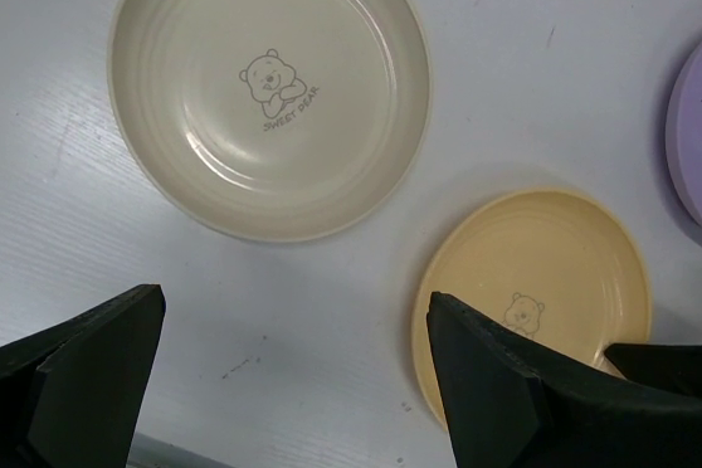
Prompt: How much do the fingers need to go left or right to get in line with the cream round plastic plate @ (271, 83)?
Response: About 0.022 meters left, I think.

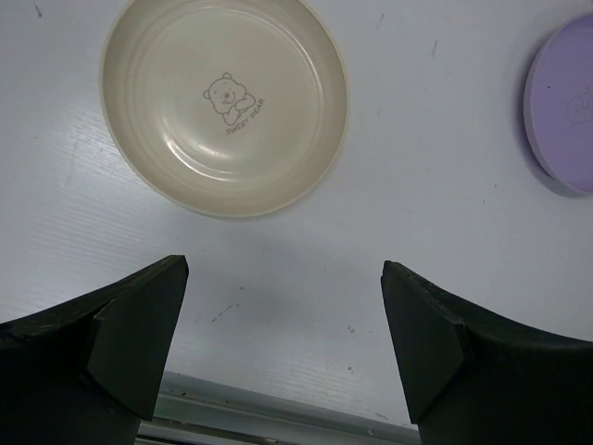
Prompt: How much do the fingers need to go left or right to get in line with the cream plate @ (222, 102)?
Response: About 0.059 meters left, I think.

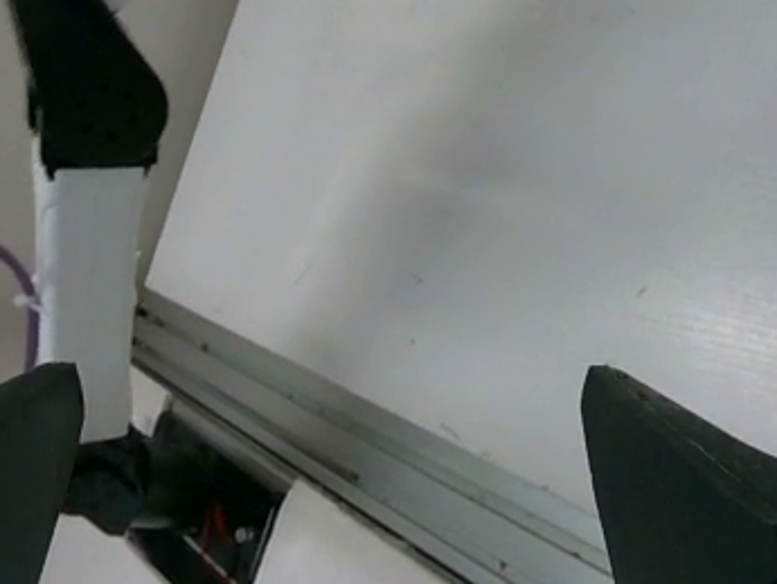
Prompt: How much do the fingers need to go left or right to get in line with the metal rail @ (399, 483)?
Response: About 0.027 meters right, I think.

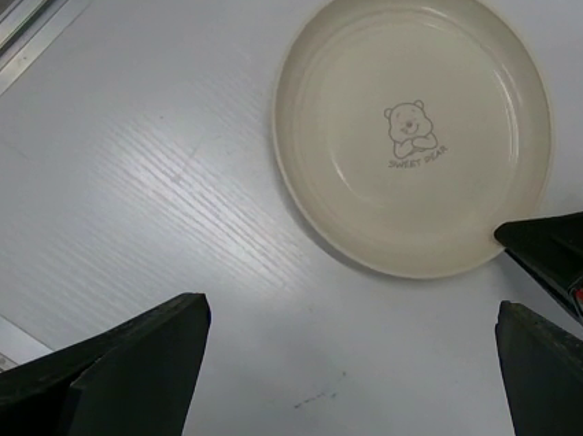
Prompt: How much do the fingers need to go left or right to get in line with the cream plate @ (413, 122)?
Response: About 0.034 meters right, I think.

